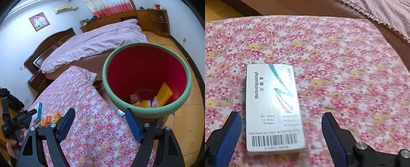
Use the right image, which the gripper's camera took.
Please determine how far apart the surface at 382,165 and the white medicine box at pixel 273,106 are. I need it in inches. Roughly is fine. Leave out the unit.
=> 4
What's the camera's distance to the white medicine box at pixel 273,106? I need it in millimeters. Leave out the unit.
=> 136
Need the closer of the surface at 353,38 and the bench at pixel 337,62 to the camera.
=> bench at pixel 337,62
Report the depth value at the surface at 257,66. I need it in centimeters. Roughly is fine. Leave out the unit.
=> 15
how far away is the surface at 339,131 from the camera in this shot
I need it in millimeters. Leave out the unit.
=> 95
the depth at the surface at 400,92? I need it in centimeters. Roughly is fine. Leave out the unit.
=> 22
